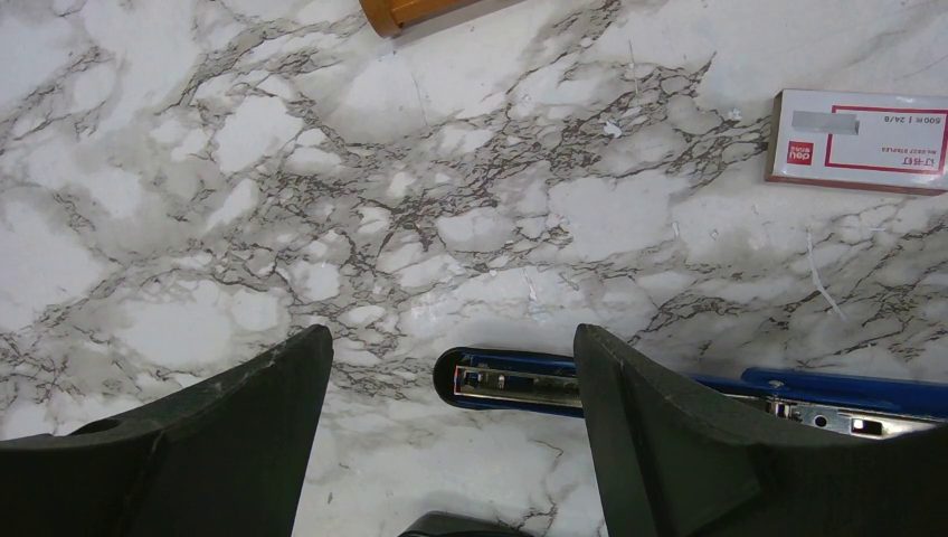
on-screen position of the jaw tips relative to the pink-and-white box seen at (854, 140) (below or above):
Below
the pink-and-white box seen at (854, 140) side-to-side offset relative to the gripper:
Right by 16.8cm
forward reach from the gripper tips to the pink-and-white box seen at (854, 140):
9.2cm
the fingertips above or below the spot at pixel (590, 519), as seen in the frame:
Above
